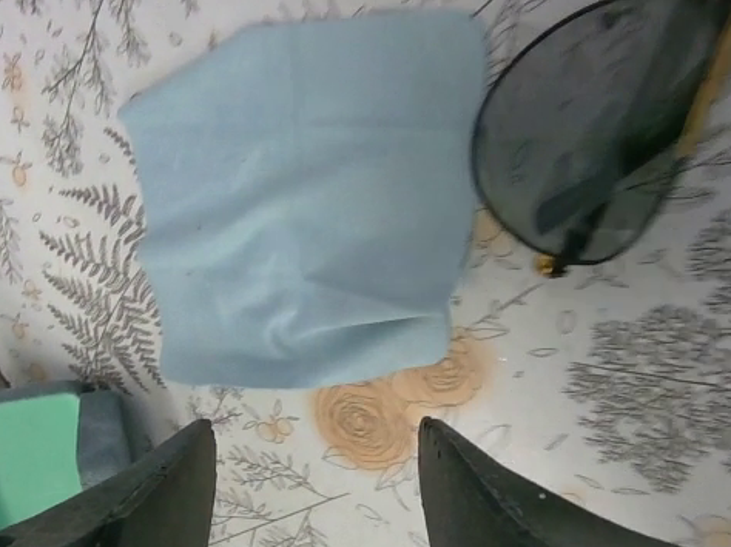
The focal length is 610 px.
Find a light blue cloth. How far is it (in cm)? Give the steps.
Position in the image: (303, 157)
Opposite edges: (297, 23), (332, 384)
Size in the image = sqrt((332 - 297)^2 + (384 - 23)^2) = 363 px
True size ≈ 12.0 cm
Distance from the camera = focal length * true size / size in the image = 610 * 12.0 / 363 = 20.2 cm
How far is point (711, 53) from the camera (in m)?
0.14
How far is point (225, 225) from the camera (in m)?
0.22
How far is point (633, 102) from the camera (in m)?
0.15
